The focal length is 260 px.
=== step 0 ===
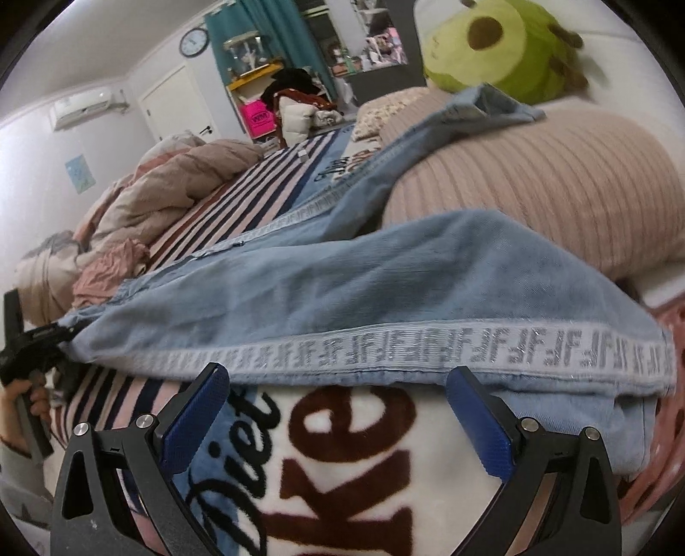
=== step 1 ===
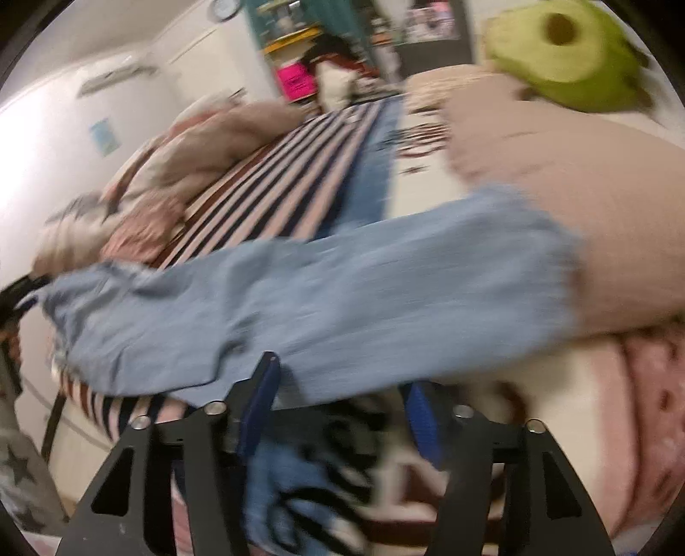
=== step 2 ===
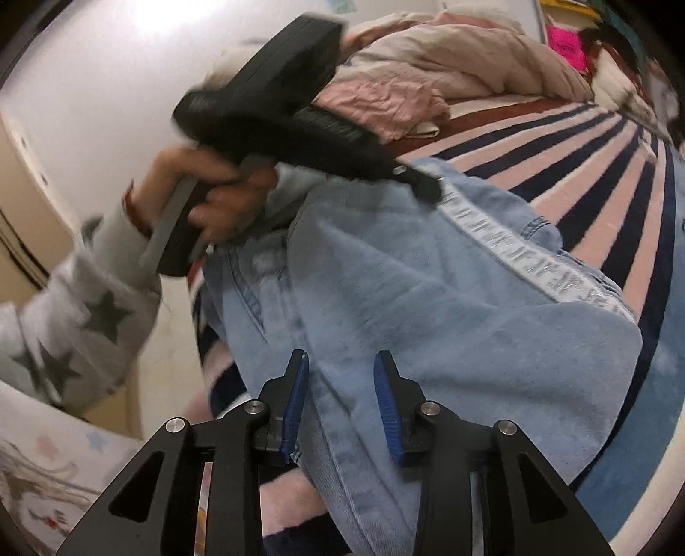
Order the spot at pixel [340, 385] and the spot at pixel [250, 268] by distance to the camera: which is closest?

the spot at pixel [340, 385]

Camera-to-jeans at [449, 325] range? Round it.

about 5 inches

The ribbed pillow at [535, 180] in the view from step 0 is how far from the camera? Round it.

about 4 inches

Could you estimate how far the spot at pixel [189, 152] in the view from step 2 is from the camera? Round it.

about 5 inches

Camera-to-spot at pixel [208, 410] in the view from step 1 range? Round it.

about 3 inches

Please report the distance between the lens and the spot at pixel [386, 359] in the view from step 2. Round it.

about 4 inches

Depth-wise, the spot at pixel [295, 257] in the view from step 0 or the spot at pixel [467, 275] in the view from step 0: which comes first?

the spot at pixel [467, 275] in the view from step 0

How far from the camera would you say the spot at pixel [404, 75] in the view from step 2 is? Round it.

about 17 inches

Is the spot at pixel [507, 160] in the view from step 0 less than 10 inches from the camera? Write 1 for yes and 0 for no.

1

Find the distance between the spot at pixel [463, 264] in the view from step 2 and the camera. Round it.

about 6 inches

